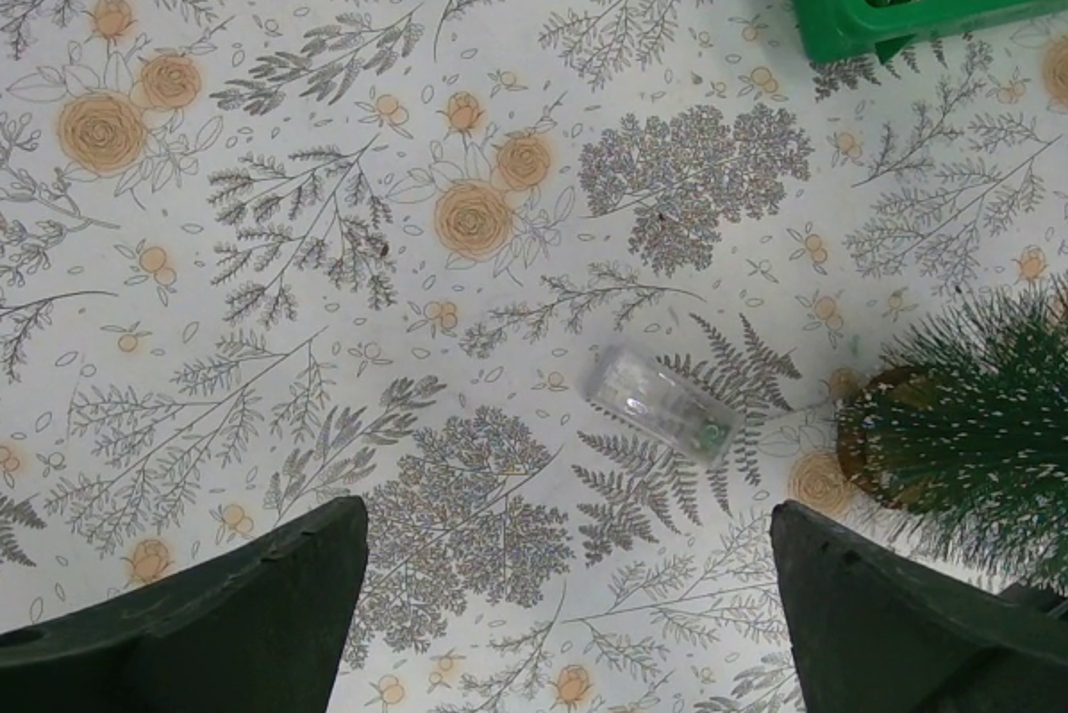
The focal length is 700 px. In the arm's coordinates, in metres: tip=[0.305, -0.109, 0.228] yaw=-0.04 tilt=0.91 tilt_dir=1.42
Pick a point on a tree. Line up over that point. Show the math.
Tree: pixel (1002, 436)
Where the gripper would land: (512, 476)
Offset right in the image ≈ 0.148 m
Offset up in the image ≈ 0.020 m
Image right, in the arm's axes = (cos(yaw), sin(yaw)) = (cos(-0.04), sin(-0.04)) = (0.999, -0.040)
Image up, in the arm's axes = (-sin(yaw), cos(yaw)) = (0.040, 0.999)
Move = offset right * image right + offset up * image up = 0.148 * (0.999, -0.040) + 0.020 * (0.040, 0.999) = (0.149, 0.014) m
Target = tip + move = (0.305, -0.109) + (0.149, 0.014) = (0.454, -0.095) m
Distance to move = sqrt(0.149^2 + 0.014^2) = 0.150 m
Lined up before the move (within 0.02 m)? 0.150 >= 0.02, so no
